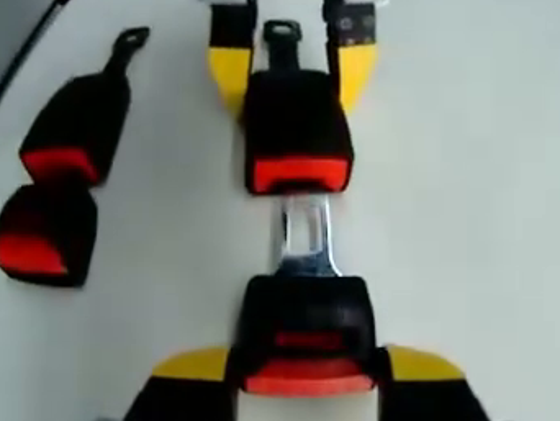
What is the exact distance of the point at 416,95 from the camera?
215 millimetres

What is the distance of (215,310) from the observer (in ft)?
0.468

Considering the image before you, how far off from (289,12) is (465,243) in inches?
9.13

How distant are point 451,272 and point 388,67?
155 millimetres

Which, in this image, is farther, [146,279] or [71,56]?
[71,56]

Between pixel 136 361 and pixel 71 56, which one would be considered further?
pixel 71 56

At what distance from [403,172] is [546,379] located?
0.143 m

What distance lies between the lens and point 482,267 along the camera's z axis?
0.155 metres

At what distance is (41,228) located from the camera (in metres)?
0.123

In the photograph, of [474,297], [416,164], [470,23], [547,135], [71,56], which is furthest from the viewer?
[470,23]

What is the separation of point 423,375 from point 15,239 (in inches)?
6.48

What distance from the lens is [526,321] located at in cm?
14.0

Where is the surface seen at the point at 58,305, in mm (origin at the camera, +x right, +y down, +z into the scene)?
(-107, 47, 137)

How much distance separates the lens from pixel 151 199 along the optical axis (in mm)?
168

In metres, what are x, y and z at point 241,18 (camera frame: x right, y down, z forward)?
(-0.018, -0.088, 0.141)

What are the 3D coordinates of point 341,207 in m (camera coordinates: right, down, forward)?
(0.030, -0.002, 0.170)

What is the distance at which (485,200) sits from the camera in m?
0.175

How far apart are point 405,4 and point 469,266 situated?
0.275 m

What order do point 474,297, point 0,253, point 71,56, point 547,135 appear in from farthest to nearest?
point 71,56, point 547,135, point 474,297, point 0,253

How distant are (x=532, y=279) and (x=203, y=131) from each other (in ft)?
0.673

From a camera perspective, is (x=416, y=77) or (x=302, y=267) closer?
(x=302, y=267)

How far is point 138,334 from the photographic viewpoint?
0.135 meters

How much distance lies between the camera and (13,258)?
0.121 metres
